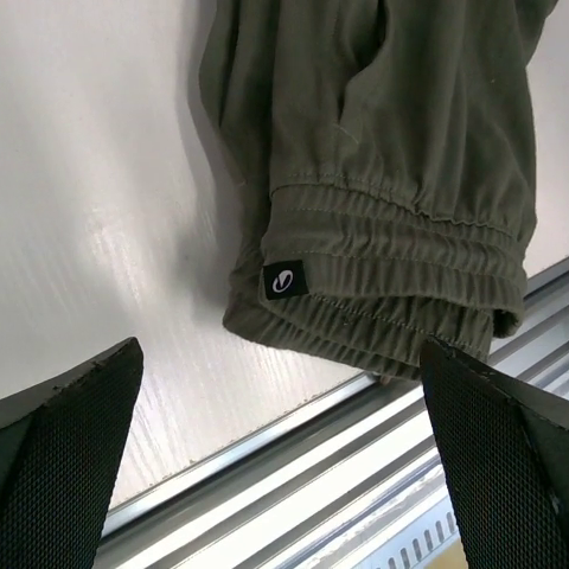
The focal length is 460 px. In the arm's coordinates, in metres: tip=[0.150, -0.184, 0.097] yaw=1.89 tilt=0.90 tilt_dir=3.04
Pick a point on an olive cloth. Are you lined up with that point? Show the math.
Olive cloth: pixel (371, 119)
Spot straight below the gripper: (194, 306)
Gap right in the picture ≈ 0.085 m
Gap up in the picture ≈ 0.095 m
Picture right, in the arm's axes = (cos(yaw), sin(yaw)) = (cos(1.89), sin(1.89)) = (-0.314, 0.949)
Picture up, in the arm's axes = (-sin(yaw), cos(yaw)) = (-0.949, -0.314)
Move = gap right · picture right + gap up · picture up = 0.085 · (-0.314, 0.949) + 0.095 · (-0.949, -0.314) = (-0.117, 0.051) m
New position = tip + move = (0.150, -0.184) + (-0.117, 0.051) = (0.033, -0.133) m
Distance to move = √((-0.117)² + 0.051²) = 0.128 m
Lined up (within 0.02 m)? 0.128 ≥ 0.02, so no
